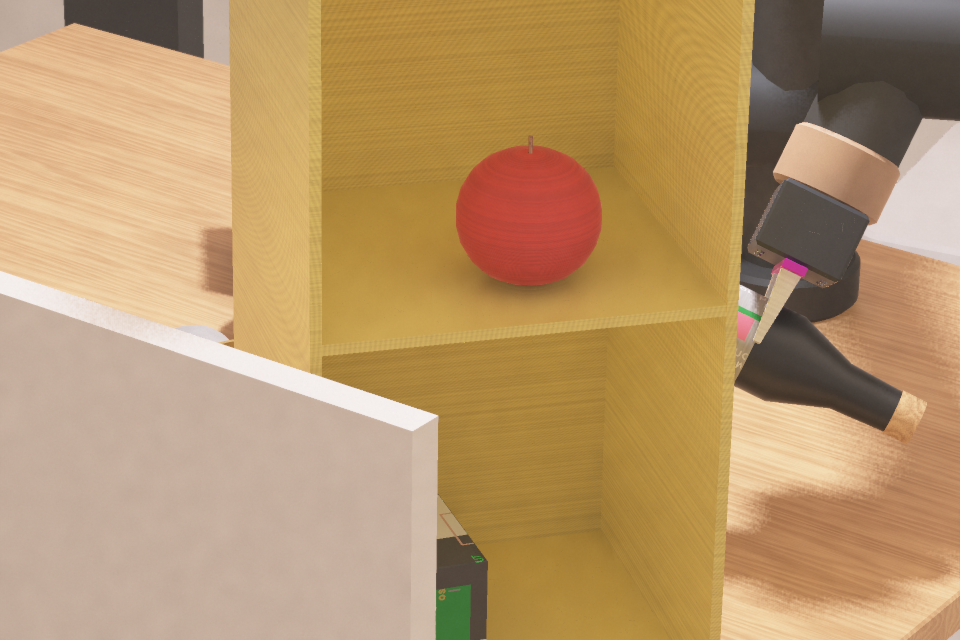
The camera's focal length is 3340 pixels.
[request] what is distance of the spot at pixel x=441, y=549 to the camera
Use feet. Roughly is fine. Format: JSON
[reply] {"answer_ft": 6}
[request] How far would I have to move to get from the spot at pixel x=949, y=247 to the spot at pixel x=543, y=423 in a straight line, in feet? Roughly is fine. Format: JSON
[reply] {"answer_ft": 6}
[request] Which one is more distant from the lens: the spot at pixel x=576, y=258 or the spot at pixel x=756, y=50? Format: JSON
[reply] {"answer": "spot at pixel x=756, y=50"}
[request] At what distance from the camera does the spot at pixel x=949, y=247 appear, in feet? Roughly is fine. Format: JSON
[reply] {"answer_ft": 13}
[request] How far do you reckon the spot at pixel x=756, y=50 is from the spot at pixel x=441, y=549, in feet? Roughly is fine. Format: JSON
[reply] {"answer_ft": 2}
